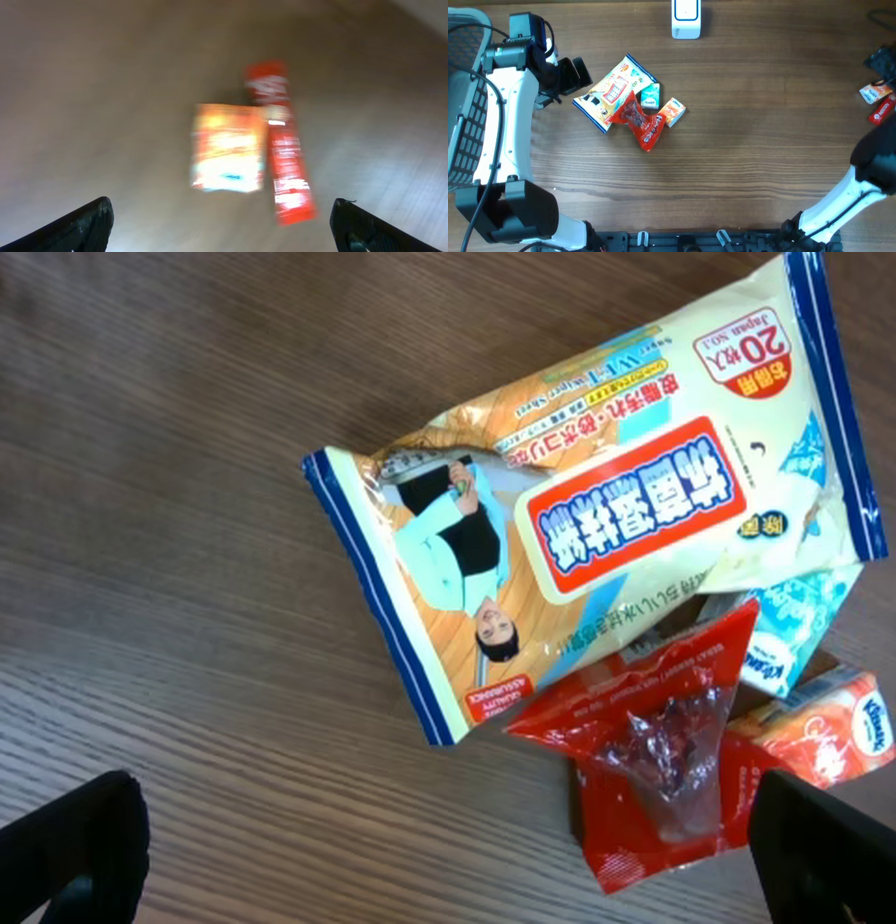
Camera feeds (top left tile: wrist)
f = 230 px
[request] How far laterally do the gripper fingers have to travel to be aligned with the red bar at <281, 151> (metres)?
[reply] Right: 0.055 metres.
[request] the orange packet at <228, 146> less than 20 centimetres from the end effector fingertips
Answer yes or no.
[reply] Yes.
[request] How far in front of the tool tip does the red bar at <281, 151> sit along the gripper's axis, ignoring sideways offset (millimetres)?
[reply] About 114 millimetres.
